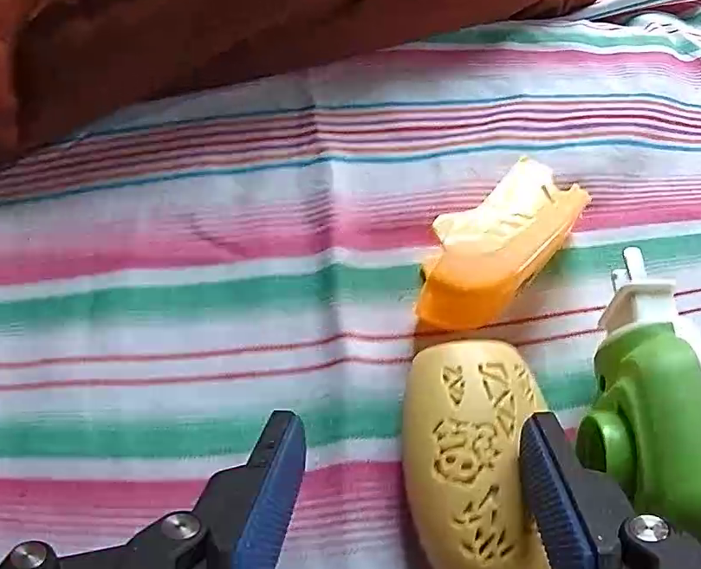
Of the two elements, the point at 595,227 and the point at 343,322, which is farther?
the point at 595,227

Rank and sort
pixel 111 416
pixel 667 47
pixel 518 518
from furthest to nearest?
pixel 667 47 → pixel 111 416 → pixel 518 518

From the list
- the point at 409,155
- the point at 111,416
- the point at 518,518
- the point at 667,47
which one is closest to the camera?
the point at 518,518

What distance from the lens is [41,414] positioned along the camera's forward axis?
0.15 metres

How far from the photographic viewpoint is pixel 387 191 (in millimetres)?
192

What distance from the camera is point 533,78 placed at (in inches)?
8.96

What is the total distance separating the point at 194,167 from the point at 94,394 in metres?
0.09

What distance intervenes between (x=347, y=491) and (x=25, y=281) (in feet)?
0.45

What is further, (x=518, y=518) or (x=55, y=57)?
(x=55, y=57)

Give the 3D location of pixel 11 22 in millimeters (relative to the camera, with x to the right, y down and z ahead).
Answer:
(-153, -113, 178)

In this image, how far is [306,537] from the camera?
13.3cm

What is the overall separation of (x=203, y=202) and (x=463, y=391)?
0.12 meters

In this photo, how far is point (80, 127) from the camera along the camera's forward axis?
0.21 meters

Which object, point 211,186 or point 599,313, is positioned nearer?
point 599,313

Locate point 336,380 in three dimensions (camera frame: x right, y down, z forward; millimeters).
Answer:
(-4, 28, 156)

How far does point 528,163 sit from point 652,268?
0.06 metres

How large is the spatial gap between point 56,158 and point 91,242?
0.179 feet

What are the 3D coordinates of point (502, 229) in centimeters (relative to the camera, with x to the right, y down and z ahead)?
(4.6, -1.7, 15.6)

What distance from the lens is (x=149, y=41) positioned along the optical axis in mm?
186

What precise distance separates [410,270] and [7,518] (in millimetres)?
156

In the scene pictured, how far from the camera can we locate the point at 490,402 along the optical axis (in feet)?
0.42

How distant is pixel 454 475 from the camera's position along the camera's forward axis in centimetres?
12.0

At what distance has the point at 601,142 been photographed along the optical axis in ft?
0.68
